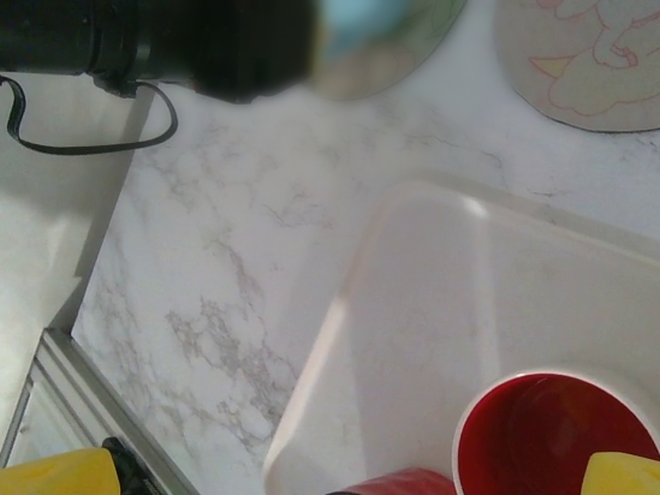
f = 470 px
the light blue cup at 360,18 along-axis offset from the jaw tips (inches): 11.8
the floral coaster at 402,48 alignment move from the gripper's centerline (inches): right 1.4; up 3.6
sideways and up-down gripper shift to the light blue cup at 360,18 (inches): right 0.2; up 4.3
